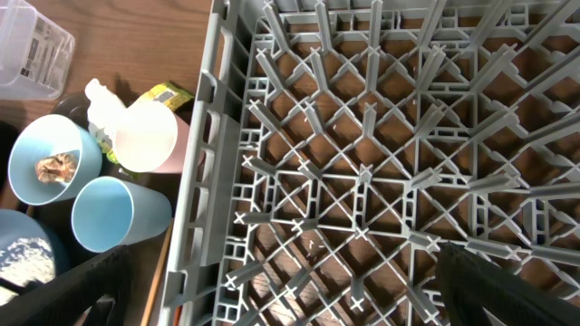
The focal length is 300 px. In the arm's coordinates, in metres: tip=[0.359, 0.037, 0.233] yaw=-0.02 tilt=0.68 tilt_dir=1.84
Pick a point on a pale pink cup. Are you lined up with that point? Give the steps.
Pale pink cup: at (149, 139)
Spot straight below the gripper: (337, 239)
Gap right in the picture ≈ -0.184 m
Gap up in the picture ≈ 0.100 m
Picture right, in the arm's axes = (cos(yaw), sin(yaw)) = (cos(-0.02), sin(-0.02)) = (1.000, -0.020)
Picture up, in the arm's axes = (-sin(yaw), cos(yaw)) = (0.020, 1.000)
Move = gap right × picture right + gap up × picture up = -0.184 × (1.000, -0.020) + 0.100 × (0.020, 1.000) = (-0.182, 0.104) m
Goal = tip + move = (0.359, 0.037) + (-0.182, 0.104) = (0.177, 0.141) m
Length of the move = √((-0.182)² + 0.104²) = 0.210 m
Lined up (within 0.02 m)? 0.210 ≥ 0.02, so no
